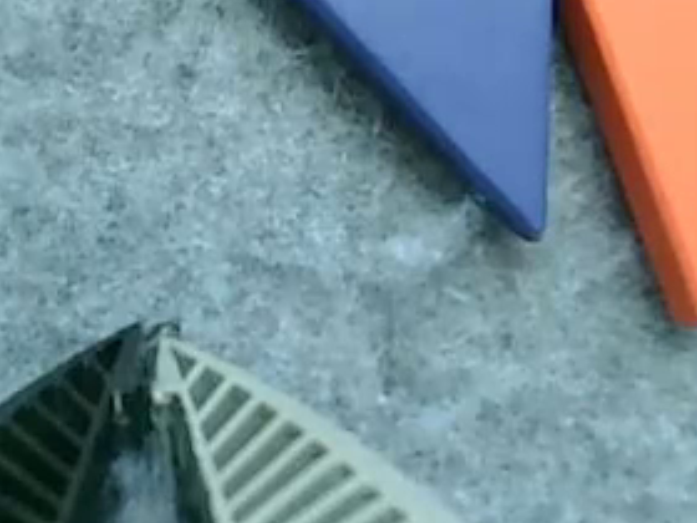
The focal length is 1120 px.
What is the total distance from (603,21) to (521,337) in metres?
0.038

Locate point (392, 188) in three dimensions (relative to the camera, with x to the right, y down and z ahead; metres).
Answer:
(0.005, -0.009, 0.134)

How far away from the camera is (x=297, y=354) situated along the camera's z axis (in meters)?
0.133

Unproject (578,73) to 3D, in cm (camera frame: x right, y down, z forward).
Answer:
(2.7, -2.2, 13.7)

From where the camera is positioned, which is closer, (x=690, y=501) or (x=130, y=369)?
(x=130, y=369)

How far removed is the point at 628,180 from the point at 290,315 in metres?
0.042

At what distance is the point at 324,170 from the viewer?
133 mm

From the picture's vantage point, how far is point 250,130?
0.131 meters

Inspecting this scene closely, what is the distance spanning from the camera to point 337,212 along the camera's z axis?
0.436 feet

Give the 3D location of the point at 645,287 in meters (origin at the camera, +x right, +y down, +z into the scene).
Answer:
(0.035, 0.003, 0.139)

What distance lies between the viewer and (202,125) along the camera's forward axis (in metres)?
0.130

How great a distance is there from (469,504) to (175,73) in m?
0.061

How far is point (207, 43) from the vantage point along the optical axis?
0.130m

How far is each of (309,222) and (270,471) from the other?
3.8 centimetres

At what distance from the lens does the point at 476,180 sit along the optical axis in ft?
0.420

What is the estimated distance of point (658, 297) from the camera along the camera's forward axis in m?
0.139

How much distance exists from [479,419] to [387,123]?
0.036 metres

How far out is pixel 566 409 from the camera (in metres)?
0.138
